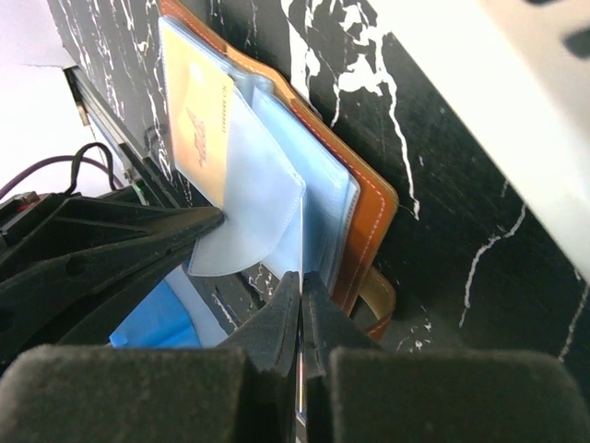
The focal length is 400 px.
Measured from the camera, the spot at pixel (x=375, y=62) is 11.6 centimetres away.
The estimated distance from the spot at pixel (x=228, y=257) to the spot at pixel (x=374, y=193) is 10.1 centimetres.
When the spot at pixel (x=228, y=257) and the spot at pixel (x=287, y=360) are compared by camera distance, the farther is the spot at pixel (x=228, y=257).
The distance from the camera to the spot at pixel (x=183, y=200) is 37.4 centimetres.
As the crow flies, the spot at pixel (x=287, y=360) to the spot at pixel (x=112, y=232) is 15.7 centimetres.
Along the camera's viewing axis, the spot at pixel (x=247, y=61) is 16.6 centimetres out.
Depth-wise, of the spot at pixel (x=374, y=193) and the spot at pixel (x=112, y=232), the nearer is the spot at pixel (x=374, y=193).
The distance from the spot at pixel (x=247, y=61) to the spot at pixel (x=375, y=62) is 6.8 centimetres.
